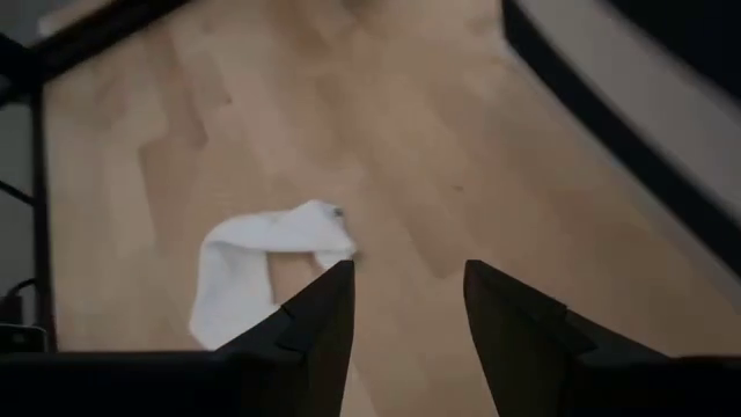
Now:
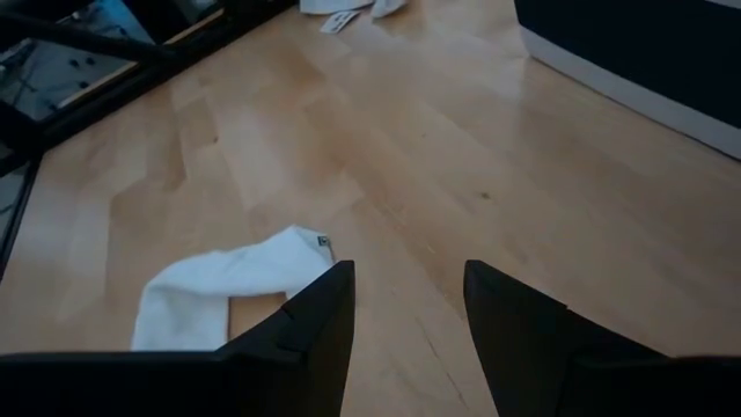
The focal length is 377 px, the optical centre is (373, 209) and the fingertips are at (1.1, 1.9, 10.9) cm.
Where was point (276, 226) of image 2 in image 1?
[297, 195]
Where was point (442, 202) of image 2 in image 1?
[428, 188]
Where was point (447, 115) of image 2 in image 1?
[436, 110]
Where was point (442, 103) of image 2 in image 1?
[433, 97]
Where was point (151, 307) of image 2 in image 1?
[209, 257]
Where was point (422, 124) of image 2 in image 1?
[414, 115]
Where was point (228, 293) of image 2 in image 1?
[267, 249]
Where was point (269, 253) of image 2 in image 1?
[296, 220]
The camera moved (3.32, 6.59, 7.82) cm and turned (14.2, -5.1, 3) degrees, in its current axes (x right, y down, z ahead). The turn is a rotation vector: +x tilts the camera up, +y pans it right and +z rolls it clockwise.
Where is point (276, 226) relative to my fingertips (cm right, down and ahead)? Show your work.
In image 1: (297, 195)
Lens distortion: small
Corrected for the turn = (297, 195) rotated by (-14.2, 5.1, -3) degrees = (332, 292)
Parallax in y = 292 − 226 = 66 px
Pixels from centre = 292 − 209 = 83 px
Depth = (focal length × move down − pixels from centre × move ahead) ÷ parallax = (377 × 6.59 − 83 × 7.82) ÷ 66 = (2484.43 − 649.06) ÷ 66 = 1835.37 ÷ 66 = 27.8 cm
Right of the camera = (x − centre x) × depth ÷ focal length = (276 − 373) × 27.8 ÷ 377 = -7.2 cm
Down from the camera = (y − centre y) × depth ÷ focal length = (226 − 209) × 27.8 ÷ 377 = 1.3 cm
From the fingertips = (right, down, depth) − fingertips = (-7.2, 1.3, 27.8) − (1.1, 1.9, 10.9) = (-8.3, -0.6, 16.9) cm
Is that point where the fingertips would close? no
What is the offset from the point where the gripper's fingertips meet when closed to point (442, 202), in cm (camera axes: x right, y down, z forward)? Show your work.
In image 1: (428, 188)
Lens distortion: small
Corrected for the turn = (428, 188) rotated by (-14.2, 5.1, -3) degrees = (465, 279)
Parallax in y = 279 − 202 = 77 px
Pixels from centre = 279 − 209 = 70 px
Depth = (focal length × move down − pixels from centre × move ahead) ÷ parallax = (377 × 6.59 − 70 × 7.82) ÷ 77 = (2484.43 − 547.4) ÷ 77 = 1937.03 ÷ 77 = 25.2 cm
Right of the camera = (x − centre x) × depth ÷ focal length = (442 − 373) × 25.2 ÷ 377 = 4.6 cm
Down from the camera = (y − centre y) × depth ÷ focal length = (202 − 209) × 25.2 ÷ 377 = -0.5 cm
From the fingertips = (right, down, depth) − fingertips = (4.6, -0.5, 25.2) − (1.1, 1.9, 10.9) = (3.5, -2.4, 14.3) cm
Is that point where the fingertips would close? no
